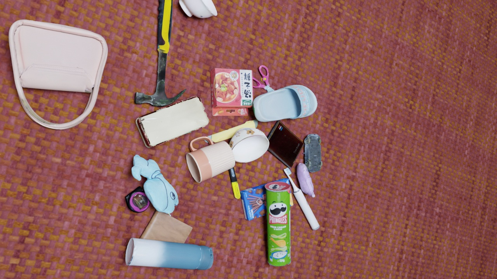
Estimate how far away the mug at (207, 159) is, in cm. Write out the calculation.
Edges: (187, 166), (230, 147)
Physical span ≈ 12.5 cm
Span in the image = √((230 - 187)² + (166 - 147)²) = 47 px
Focal length ≈ 360 px
Distance = focal length · physical span / span in the image = 360 · 12.5 / 47 = 95.7 cm
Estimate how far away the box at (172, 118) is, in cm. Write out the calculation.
Edges: (140, 134), (204, 109)
Physical span ≈ 17.6 cm
Span in the image = √((204 - 140)² + (134 - 109)²) = 69 px
Distance = focal length · physical span / span in the image = 360 · 17.6 / 69 = 91.8 cm
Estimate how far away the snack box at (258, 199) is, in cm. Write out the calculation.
Edges: (242, 206), (291, 192)
Physical span ≈ 14.8 cm
Span in the image = √((291 - 242)² + (206 - 192)²) = 51 px
Distance = focal length · physical span / span in the image = 360 · 14.8 / 51 = 104.5 cm
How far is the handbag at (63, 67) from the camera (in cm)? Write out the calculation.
Edges: (57, 24), (57, 129)
Physical span ≈ 23.8 cm
Span in the image = 129 - 24 = 105 px
Distance = focal length · physical span / span in the image = 360 · 23.8 / 105 = 81.6 cm
